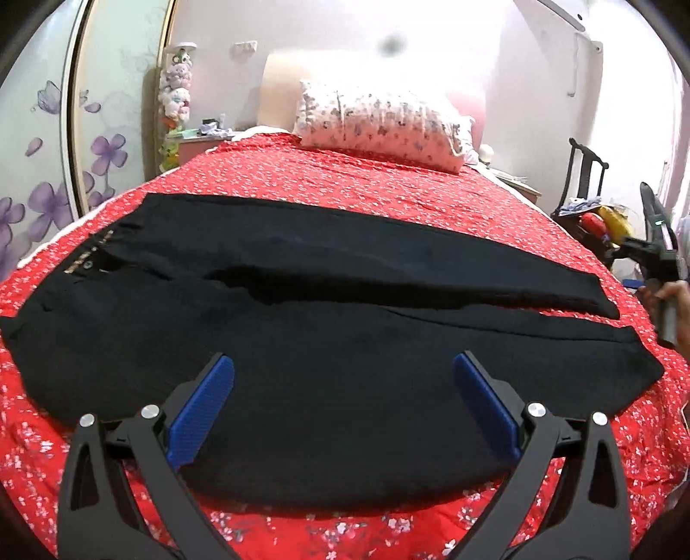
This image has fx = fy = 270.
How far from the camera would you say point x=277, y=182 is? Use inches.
The depth is 22.4 inches.

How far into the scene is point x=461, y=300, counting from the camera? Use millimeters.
265 millimeters, roughly.

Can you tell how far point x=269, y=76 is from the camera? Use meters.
About 1.233 meters.

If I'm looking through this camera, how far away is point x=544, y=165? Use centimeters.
150.6 centimeters from the camera.

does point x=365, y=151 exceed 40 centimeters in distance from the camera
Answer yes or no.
Yes.

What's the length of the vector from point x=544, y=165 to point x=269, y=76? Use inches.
About 83.1 inches.

